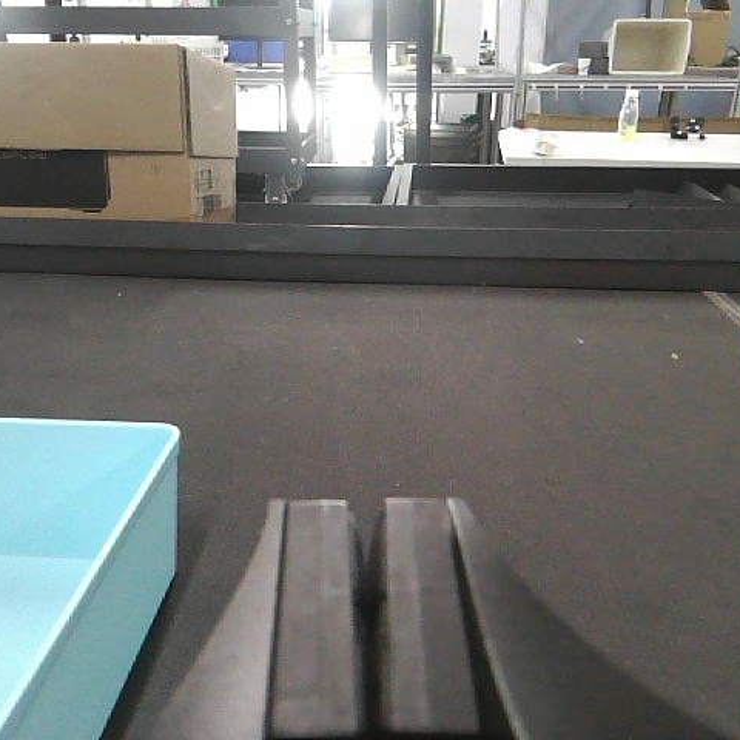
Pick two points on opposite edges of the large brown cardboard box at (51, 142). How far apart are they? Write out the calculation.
Physical size ≈ 21.2 cm
Endpoints: (51, 215), (53, 45)
Size in pixels = √((53 − 51)² + (215 − 45)²) = 170 px
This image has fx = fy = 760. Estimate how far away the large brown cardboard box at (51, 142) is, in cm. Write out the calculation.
Depth = focal length × physical size / size in pixels = 760 × 21.2 / 170 = 94.8 cm
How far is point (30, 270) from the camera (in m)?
1.028
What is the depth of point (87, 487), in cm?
48.7
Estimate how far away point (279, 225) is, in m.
0.982
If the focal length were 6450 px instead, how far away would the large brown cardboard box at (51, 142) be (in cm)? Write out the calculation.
Depth = focal length × physical size / size in pixels = 6450 × 21.2 / 170 = 804.4 cm
